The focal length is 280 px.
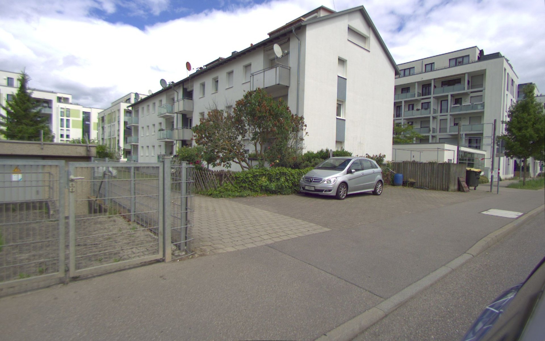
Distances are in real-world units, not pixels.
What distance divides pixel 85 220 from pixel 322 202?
640cm

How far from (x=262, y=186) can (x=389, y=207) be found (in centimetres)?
443

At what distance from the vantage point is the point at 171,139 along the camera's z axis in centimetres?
3116

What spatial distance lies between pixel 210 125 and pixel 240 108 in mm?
1390

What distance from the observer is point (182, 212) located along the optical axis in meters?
6.83

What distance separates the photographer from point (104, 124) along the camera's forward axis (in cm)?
7002

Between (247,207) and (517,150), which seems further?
(517,150)

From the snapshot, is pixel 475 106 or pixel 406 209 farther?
pixel 475 106

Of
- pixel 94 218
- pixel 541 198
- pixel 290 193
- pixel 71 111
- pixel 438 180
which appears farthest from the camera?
pixel 71 111

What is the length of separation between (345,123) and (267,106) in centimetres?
1074

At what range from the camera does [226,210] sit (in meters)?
7.18

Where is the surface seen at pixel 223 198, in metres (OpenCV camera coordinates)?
(-1.48, 0.97, 9.18)

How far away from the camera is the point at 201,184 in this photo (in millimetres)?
10551

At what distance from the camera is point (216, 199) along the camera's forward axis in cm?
883

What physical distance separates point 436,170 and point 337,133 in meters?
6.16

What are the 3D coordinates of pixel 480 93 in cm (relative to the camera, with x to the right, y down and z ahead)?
(3030, -1007, 4031)

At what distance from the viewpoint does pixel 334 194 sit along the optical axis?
33.4 ft

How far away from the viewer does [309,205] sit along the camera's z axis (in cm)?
854

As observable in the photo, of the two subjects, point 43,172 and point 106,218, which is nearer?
point 106,218

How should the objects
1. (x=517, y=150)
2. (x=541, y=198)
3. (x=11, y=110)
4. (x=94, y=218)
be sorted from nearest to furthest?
(x=94, y=218) < (x=541, y=198) < (x=517, y=150) < (x=11, y=110)

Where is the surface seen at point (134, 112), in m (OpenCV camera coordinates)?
(-20.80, -8.12, 43.65)

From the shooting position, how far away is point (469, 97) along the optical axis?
4116cm

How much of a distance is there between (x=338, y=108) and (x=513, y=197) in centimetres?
1072
